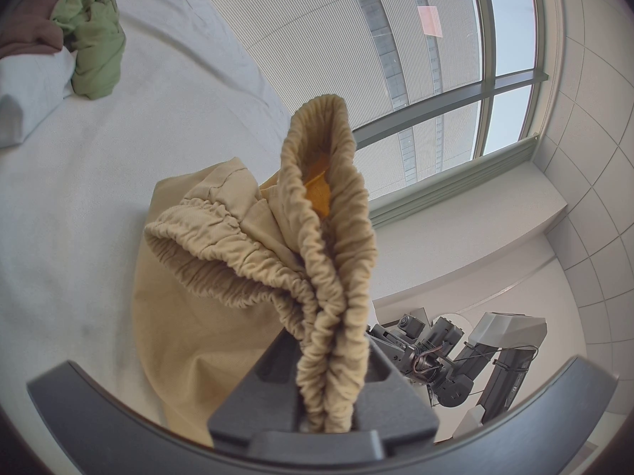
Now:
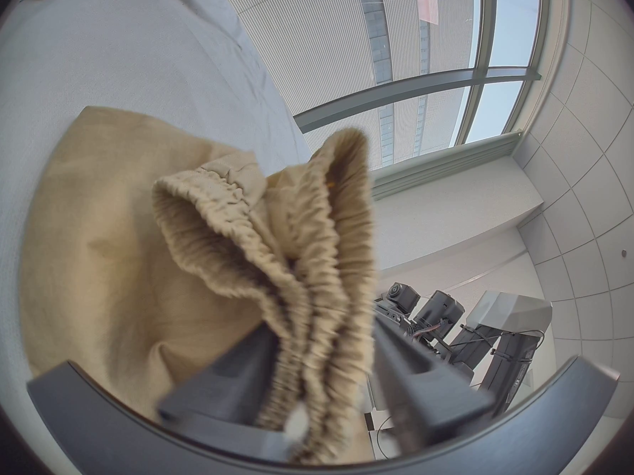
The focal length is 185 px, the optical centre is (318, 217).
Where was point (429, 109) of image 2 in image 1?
[447, 126]
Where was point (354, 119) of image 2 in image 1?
[376, 145]
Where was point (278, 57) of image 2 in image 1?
[300, 95]
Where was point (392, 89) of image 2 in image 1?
[410, 112]
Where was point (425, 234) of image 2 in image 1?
[452, 250]
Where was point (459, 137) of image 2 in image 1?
[477, 148]
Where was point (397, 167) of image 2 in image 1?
[420, 185]
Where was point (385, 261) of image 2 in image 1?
[414, 279]
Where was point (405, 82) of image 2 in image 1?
[422, 104]
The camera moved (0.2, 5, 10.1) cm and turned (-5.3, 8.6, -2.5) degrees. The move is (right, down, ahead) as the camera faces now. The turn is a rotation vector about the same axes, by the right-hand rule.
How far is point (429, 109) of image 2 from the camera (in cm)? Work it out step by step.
Same point in image 1: (447, 126)
Lens distortion: too large to triangulate
Estimated depth: about 130.3 cm
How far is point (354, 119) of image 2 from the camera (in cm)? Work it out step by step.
Same point in image 1: (376, 145)
Lens distortion: too large to triangulate
Estimated depth: about 128.9 cm
